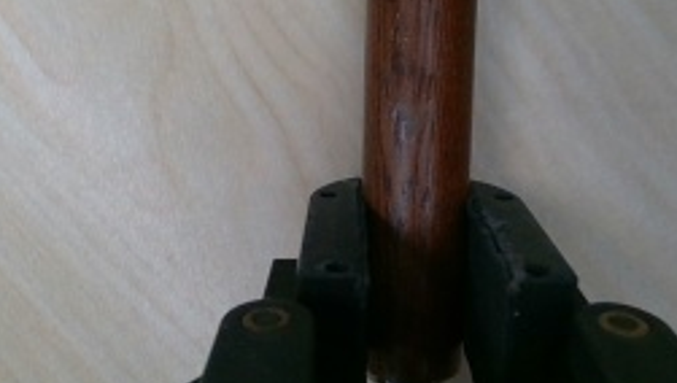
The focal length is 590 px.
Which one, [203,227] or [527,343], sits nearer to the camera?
[527,343]

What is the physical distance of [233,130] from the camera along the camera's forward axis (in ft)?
0.37

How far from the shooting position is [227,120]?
0.11m

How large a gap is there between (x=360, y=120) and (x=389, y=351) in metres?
0.05

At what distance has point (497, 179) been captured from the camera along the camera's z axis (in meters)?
0.11

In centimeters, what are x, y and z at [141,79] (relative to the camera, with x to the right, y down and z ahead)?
(-3.8, -2.2, 11.3)

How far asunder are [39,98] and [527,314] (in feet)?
0.32

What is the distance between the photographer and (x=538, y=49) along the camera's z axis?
11.0 cm

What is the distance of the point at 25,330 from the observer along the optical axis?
119 millimetres

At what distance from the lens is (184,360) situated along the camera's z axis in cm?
11.8

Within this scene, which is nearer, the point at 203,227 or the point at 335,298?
the point at 335,298

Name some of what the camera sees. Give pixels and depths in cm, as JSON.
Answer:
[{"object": "wooden handle", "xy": [422, 63], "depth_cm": 7.7}]

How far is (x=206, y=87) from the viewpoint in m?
0.11

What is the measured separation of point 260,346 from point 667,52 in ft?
0.31

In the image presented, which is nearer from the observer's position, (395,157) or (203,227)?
(395,157)

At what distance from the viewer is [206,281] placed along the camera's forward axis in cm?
11.6

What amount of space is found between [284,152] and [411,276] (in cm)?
4.3

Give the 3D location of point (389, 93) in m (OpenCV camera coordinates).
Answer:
(0.007, -0.013, 0.079)
